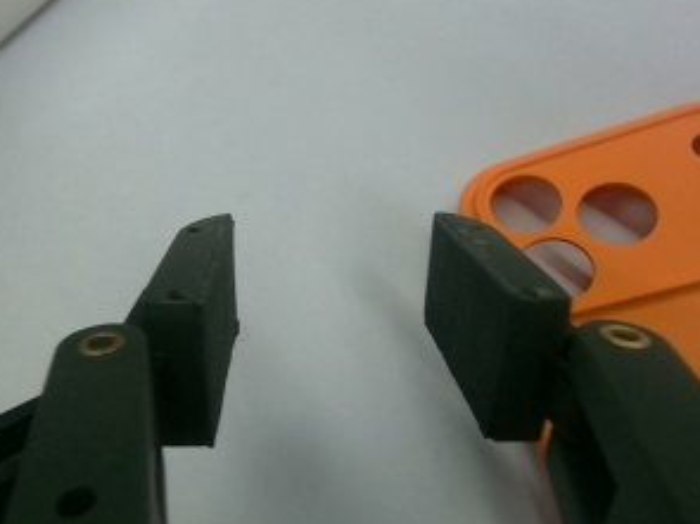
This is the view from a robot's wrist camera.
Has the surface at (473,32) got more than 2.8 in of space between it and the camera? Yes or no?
Yes.
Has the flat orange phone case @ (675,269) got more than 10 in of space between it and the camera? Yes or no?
No.
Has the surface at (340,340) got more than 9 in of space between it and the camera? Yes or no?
No.
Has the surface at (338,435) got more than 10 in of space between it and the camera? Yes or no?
No.
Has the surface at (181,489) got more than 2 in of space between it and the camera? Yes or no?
Yes.
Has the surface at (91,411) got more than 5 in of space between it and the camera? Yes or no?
No.
